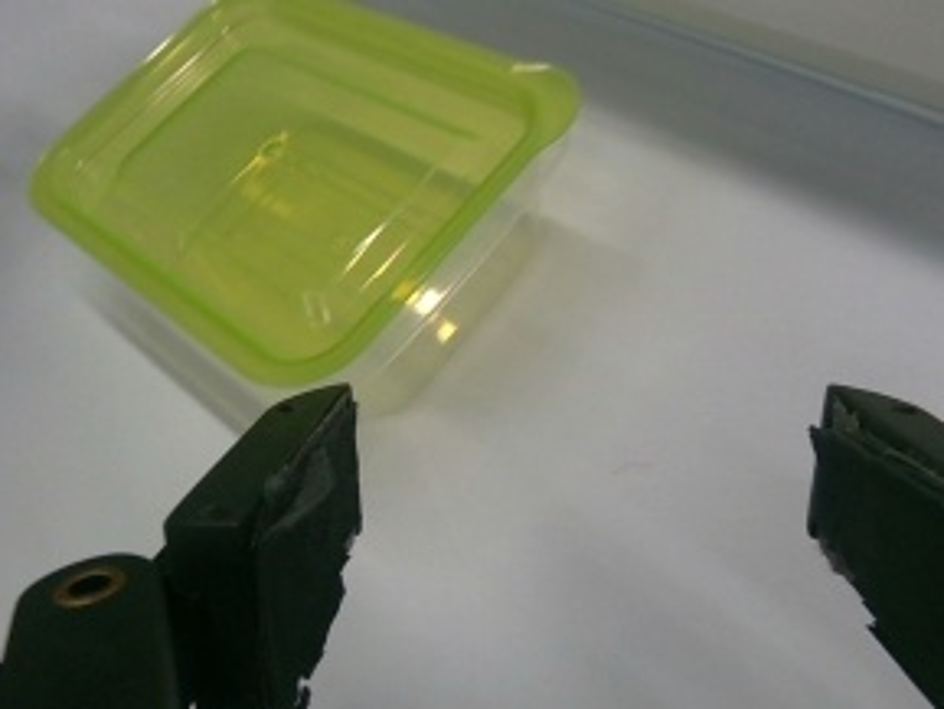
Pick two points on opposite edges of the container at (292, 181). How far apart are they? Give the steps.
True size ≈ 13.8 cm
Edges: (157, 49), (477, 313)
Size in pixels = √((477 - 157)² + (313 - 49)²) = 415 px
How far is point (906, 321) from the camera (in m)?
0.19
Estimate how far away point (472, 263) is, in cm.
22.9
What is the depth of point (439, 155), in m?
0.20
